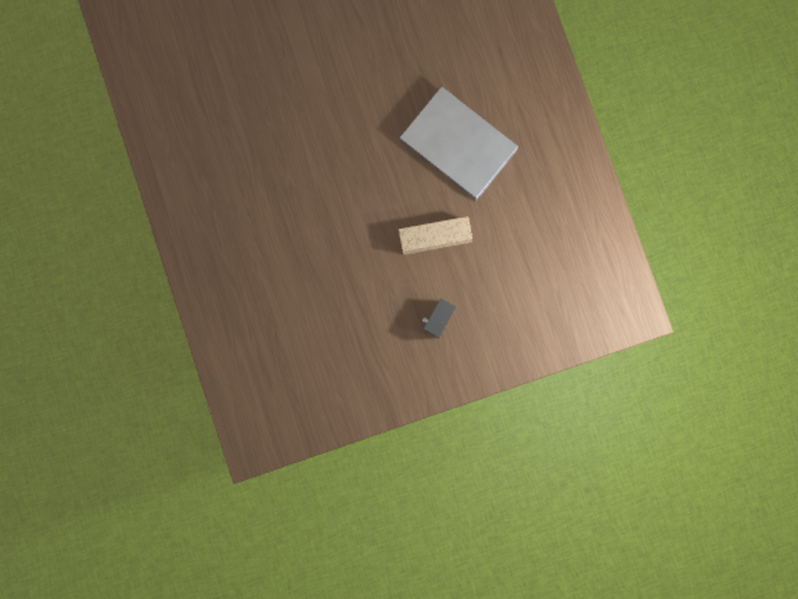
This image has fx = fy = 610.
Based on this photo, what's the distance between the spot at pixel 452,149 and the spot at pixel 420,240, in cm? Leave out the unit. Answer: 17.5
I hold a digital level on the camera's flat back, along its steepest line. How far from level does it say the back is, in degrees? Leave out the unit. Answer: 7
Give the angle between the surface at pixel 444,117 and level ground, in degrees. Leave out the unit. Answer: 0
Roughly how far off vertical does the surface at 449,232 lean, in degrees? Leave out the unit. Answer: 90
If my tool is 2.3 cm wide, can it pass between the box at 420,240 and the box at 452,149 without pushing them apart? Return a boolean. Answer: True
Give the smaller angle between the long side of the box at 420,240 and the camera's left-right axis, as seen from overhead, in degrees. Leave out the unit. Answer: 10
